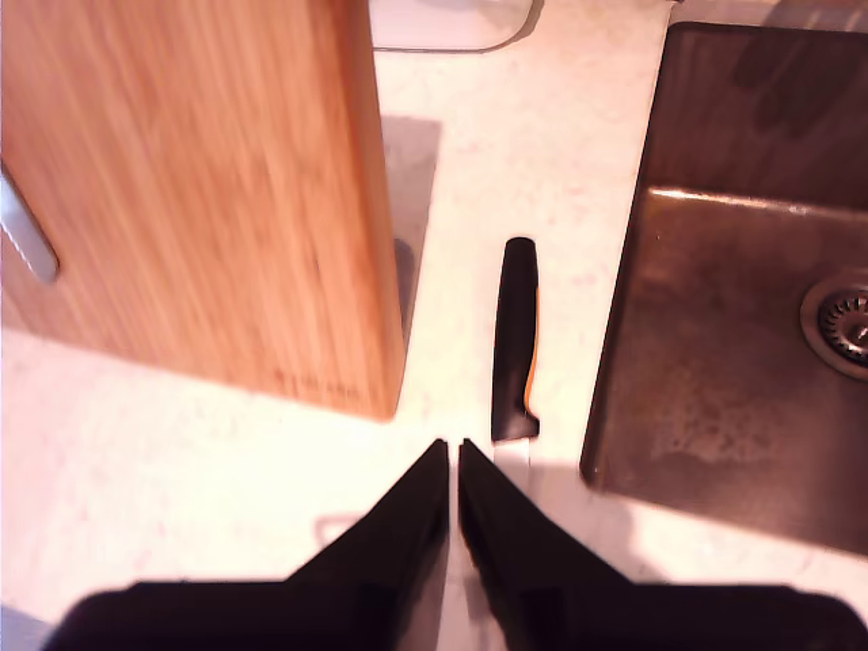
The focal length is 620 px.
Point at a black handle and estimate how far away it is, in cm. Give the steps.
Pixel: (513, 423)
Endpoints: (495, 339), (535, 339)
Span in pixels = 535 - 495 = 40 px
Physical span ≈ 2.1 cm
Distance from the camera = focal length × physical span / span in pixels = 620 × 2.1 / 40 = 32.5 cm
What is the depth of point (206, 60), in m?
0.218
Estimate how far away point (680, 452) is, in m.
0.521
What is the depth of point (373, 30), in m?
0.470
